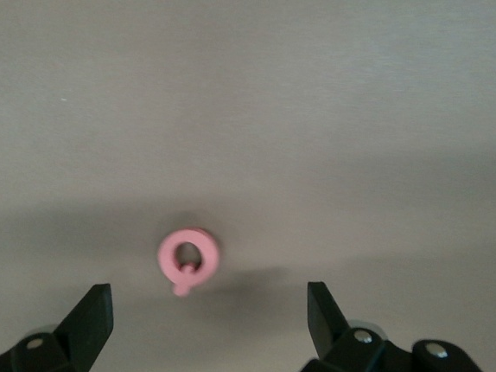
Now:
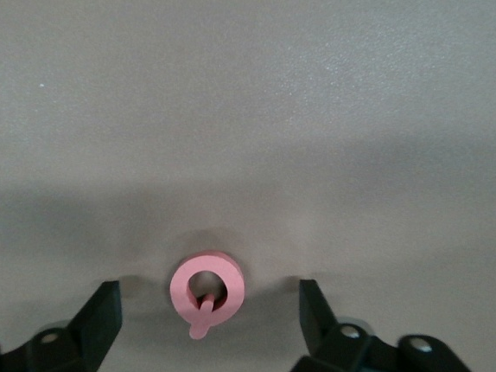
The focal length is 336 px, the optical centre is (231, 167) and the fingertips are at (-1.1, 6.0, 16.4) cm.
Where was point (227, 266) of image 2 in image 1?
[205, 240]
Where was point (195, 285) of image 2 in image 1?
[179, 254]
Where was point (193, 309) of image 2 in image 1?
[177, 272]
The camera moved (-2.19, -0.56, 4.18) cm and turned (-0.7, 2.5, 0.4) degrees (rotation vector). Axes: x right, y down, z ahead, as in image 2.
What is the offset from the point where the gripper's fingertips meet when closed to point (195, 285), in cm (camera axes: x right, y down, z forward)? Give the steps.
Same point in image 1: (179, 254)
Lens distortion: small
With the camera's turn undone = (179, 254) rotated by (0.7, -2.5, -0.4) degrees = (165, 251)
Disparity in y = 251 - 285 = -34 px
Pixels from centre = 251 - 167 = 84 px
Depth = (focal length · move down - pixels from centre · move ahead) / disparity = (336 · (-0.56) - 84 · 4.18) / (-34) = (-188.16 - 351.12) / (-34) = -539.28 / (-34) = 15.9 cm
Right of the camera = (x - centre x) · depth / focal length = (195 - 231) · 15.9 / 336 = -1.7 cm
Down from the camera = (y - centre y) · depth / focal length = (285 - 167) · 15.9 / 336 = 5.6 cm
Offset = (right, down, depth) - fingertips = (-1.7, 5.6, 15.9) - (-1.1, 6.0, 16.4) = (-0.6, -0.4, -0.5) cm
Between the fingers? yes
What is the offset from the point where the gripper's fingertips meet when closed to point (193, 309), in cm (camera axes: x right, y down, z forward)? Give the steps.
Same point in image 1: (177, 272)
Lens distortion: small
With the camera's turn undone = (177, 272) rotated by (0.7, -2.5, -0.4) degrees = (163, 269)
Disparity in y = 269 - 309 = -40 px
Pixels from centre = 269 - 167 = 102 px
Depth = (focal length · move down - pixels from centre · move ahead) / disparity = (336 · (-0.56) - 102 · 4.18) / (-40) = (-188.16 - 426.36) / (-40) = -614.52 / (-40) = 15.4 cm
Right of the camera = (x - centre x) · depth / focal length = (193 - 231) · 15.4 / 336 = -1.7 cm
Down from the camera = (y - centre y) · depth / focal length = (309 - 167) · 15.4 / 336 = 6.5 cm
Offset = (right, down, depth) - fingertips = (-1.7, 6.5, 15.4) - (-1.1, 6.0, 16.4) = (-0.6, 0.5, -1.0) cm
Between the fingers? yes
